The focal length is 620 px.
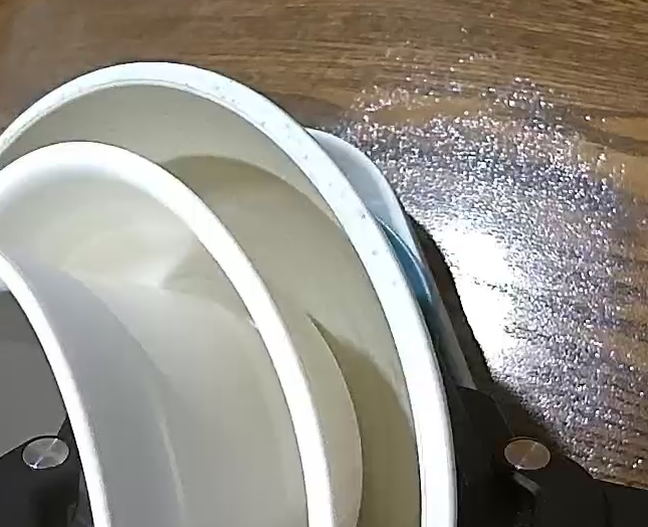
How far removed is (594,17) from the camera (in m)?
0.165

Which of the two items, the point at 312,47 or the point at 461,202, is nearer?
the point at 461,202

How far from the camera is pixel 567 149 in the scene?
0.512 feet

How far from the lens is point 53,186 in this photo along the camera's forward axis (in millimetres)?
105

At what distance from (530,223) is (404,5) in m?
0.091

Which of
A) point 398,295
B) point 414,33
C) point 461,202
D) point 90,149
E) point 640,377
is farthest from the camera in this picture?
point 414,33

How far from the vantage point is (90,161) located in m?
0.097

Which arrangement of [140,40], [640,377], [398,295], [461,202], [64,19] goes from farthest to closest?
[64,19] → [140,40] → [461,202] → [640,377] → [398,295]

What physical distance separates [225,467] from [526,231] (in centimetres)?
10.2

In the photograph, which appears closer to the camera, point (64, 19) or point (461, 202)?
point (461, 202)

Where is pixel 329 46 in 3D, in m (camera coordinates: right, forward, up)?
(0.002, 0.204, 0.074)

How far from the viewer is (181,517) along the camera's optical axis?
7.8 centimetres

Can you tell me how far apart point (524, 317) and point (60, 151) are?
111 mm

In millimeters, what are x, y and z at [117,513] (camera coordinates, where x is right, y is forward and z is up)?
(-25, 70, -32)

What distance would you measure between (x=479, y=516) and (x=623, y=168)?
109 mm

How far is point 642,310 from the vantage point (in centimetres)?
13.5

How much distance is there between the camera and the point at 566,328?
0.465 feet

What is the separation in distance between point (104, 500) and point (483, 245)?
117mm

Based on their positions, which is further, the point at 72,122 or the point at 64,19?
the point at 64,19

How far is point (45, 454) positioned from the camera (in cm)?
7.9

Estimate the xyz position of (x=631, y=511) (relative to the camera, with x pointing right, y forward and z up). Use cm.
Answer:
(4.3, 7.4, -3.6)

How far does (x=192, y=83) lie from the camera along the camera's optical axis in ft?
0.309
